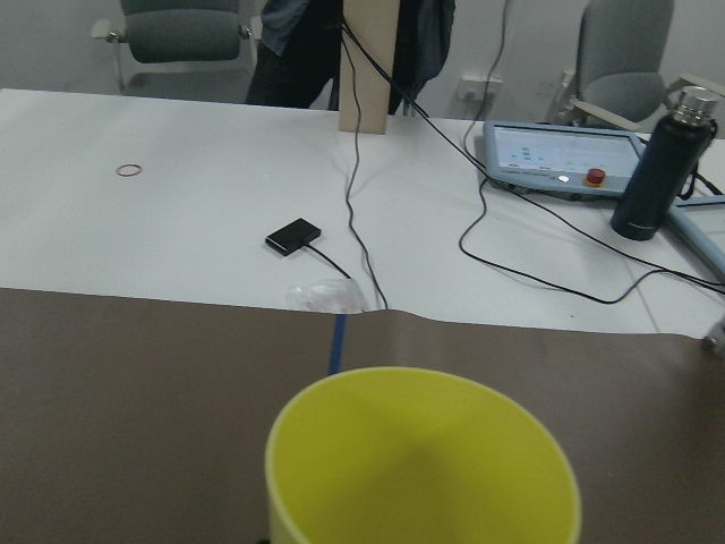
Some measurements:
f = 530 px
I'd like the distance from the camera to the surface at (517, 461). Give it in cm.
14.8
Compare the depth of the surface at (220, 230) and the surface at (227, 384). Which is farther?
surface at (220, 230)
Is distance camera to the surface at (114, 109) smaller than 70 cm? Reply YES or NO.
NO
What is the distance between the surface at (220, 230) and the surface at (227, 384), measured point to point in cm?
35.4
